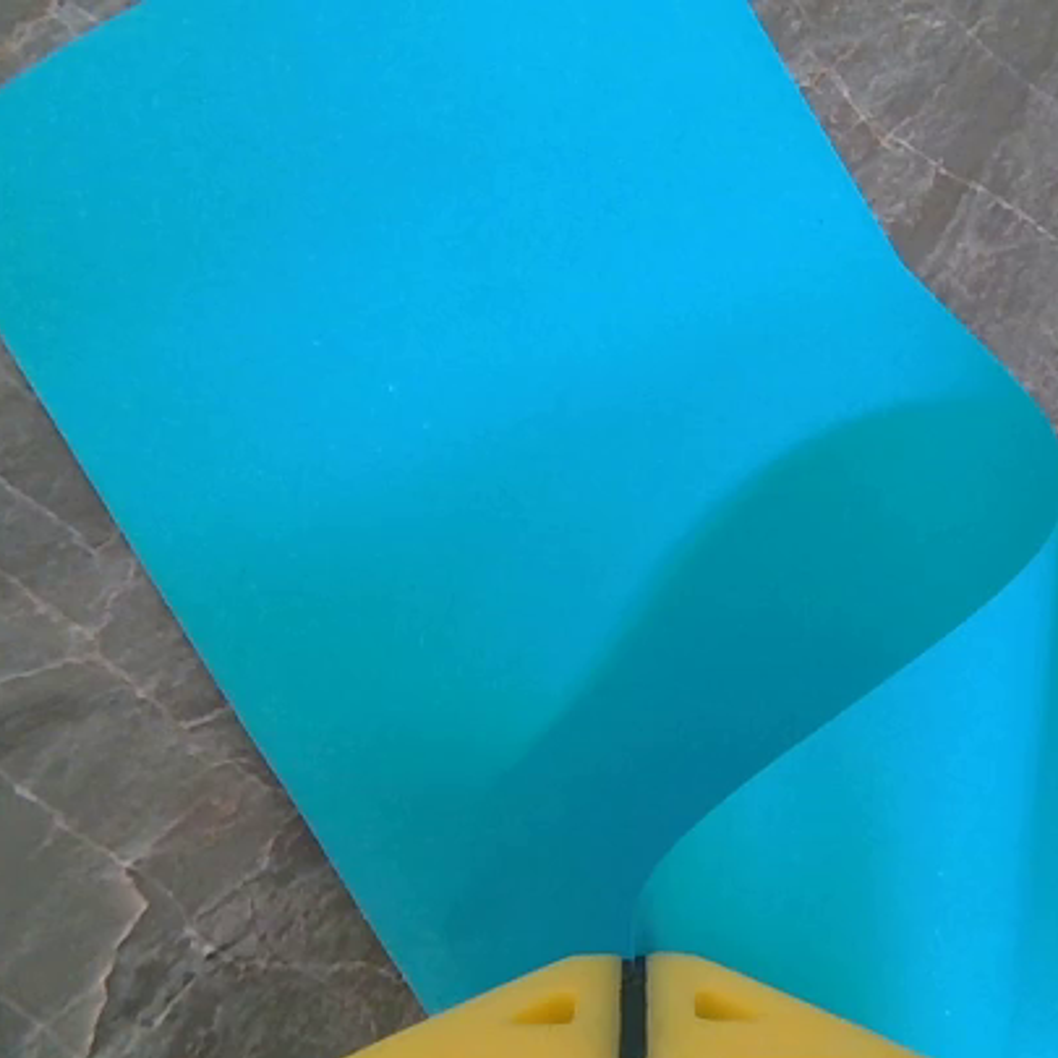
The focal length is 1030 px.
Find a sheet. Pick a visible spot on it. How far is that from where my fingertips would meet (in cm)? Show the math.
Where the fingertips would meet: pixel (632, 1009), depth ≈ 9.4 cm
Sheet: pixel (453, 445), depth ≈ 11.1 cm
Ahead = object depth − fingertip depth = 11.1 − 9.4 = 1.7 cm
Right of the fingertips ≈ -1.9 cm
Down from the fingertips ≈ -5.5 cm
Distance = √(ahead² + right² + down²) = √(1.7² + (-1.9)² + (-5.5)²) = 6.1 cm
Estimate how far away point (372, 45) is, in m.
0.11
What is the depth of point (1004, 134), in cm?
13.4
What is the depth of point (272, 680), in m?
0.11
